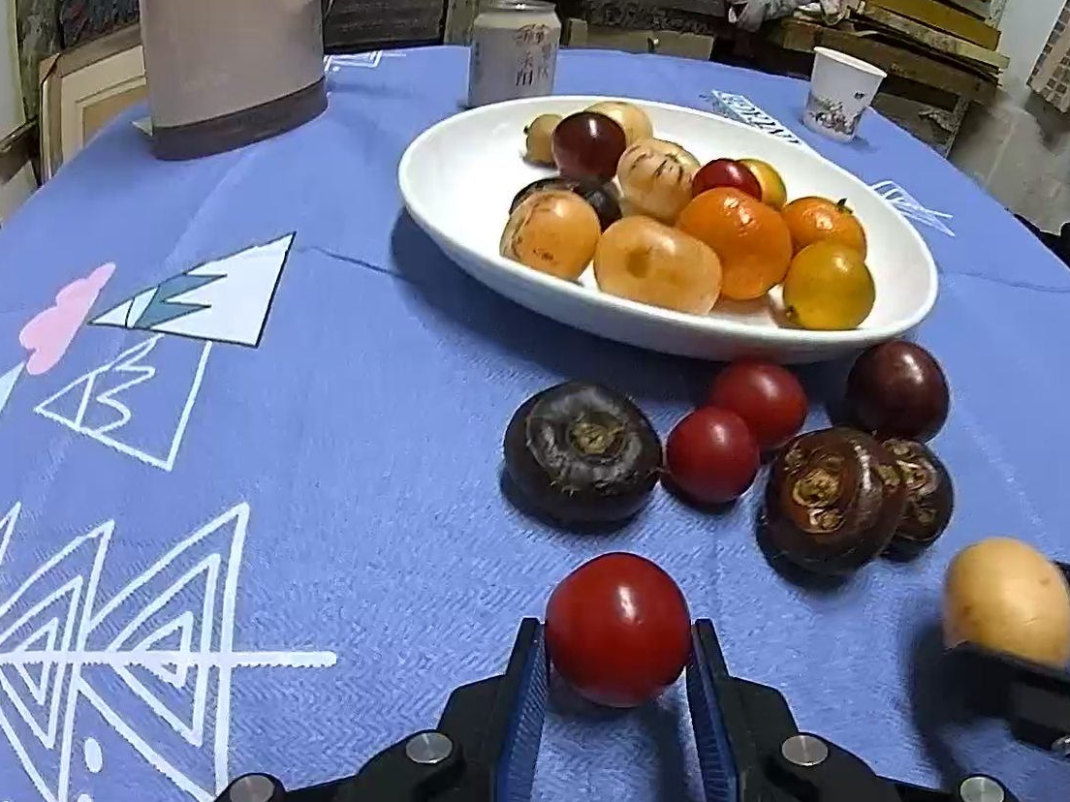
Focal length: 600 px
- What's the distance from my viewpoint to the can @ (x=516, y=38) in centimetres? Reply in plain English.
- The can @ (x=516, y=38) is at a depth of 32.4cm.
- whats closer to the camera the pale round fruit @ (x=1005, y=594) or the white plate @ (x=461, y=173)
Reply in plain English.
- Of the pale round fruit @ (x=1005, y=594) and the white plate @ (x=461, y=173), the lower depth value goes to the pale round fruit.
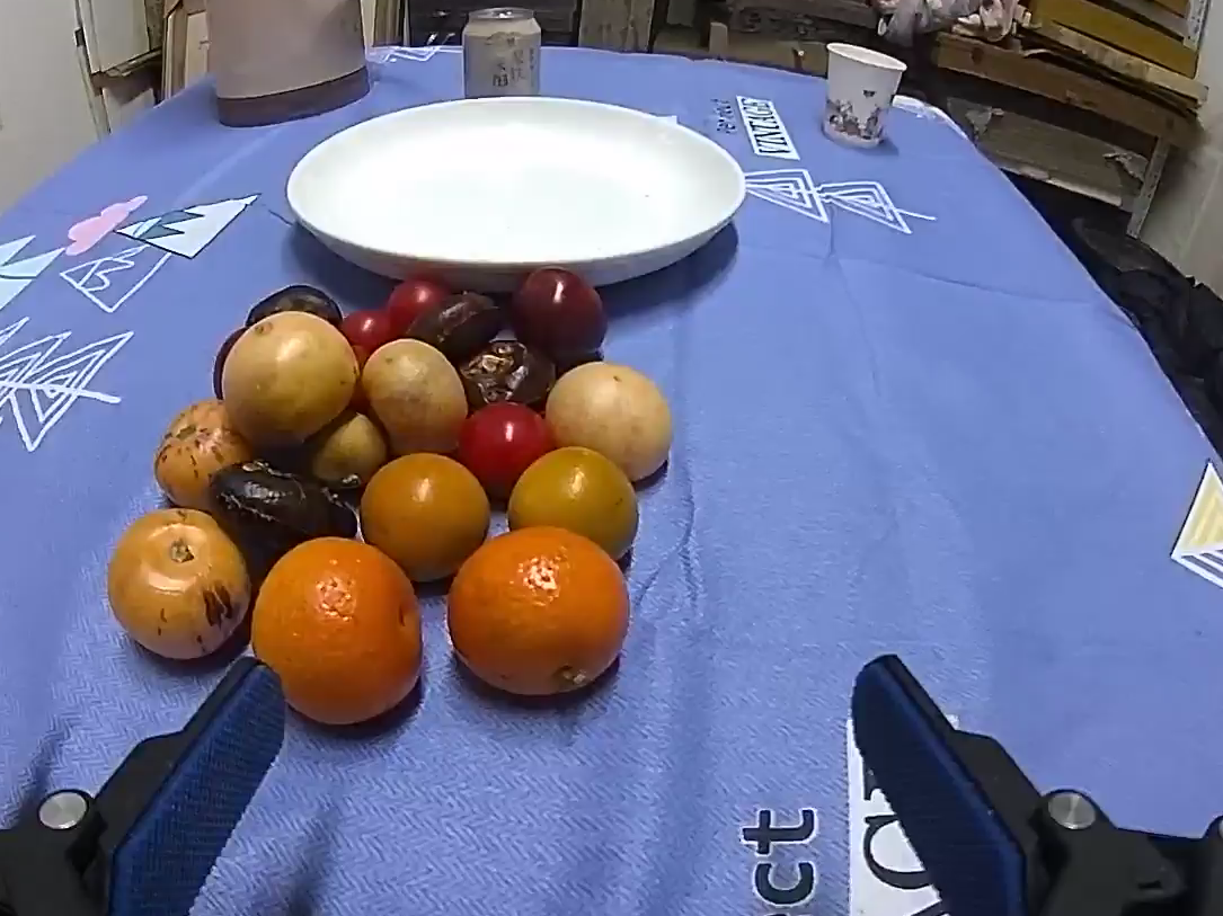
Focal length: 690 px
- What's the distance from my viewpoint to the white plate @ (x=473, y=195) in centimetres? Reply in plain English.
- The white plate @ (x=473, y=195) is at a depth of 39.6cm.
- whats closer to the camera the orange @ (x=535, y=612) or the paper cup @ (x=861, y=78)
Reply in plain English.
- Of the orange @ (x=535, y=612) and the paper cup @ (x=861, y=78), the lower depth value goes to the orange.
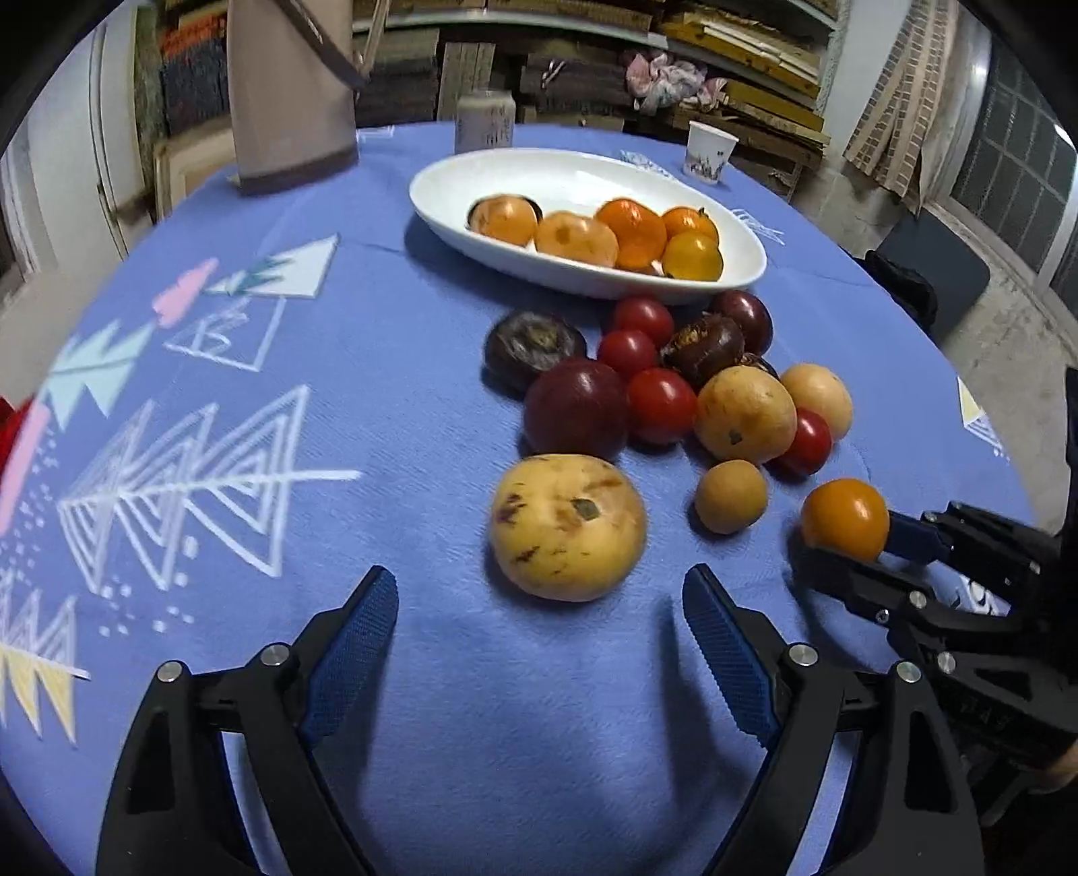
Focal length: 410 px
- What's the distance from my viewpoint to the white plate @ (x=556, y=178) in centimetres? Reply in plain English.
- The white plate @ (x=556, y=178) is at a depth of 32.0cm.
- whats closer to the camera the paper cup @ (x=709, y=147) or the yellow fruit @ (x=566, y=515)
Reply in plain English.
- Of the paper cup @ (x=709, y=147) and the yellow fruit @ (x=566, y=515), the lower depth value goes to the yellow fruit.
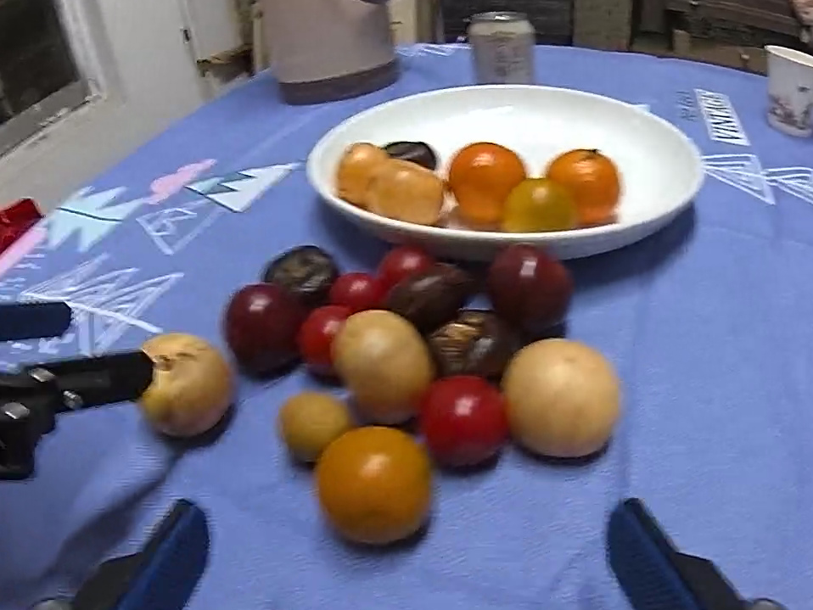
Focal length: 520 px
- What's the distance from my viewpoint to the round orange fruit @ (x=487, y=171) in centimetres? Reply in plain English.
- The round orange fruit @ (x=487, y=171) is at a depth of 26.5cm.
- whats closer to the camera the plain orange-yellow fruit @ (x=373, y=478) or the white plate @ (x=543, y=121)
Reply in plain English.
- Of the plain orange-yellow fruit @ (x=373, y=478) and the white plate @ (x=543, y=121), the lower depth value goes to the plain orange-yellow fruit.
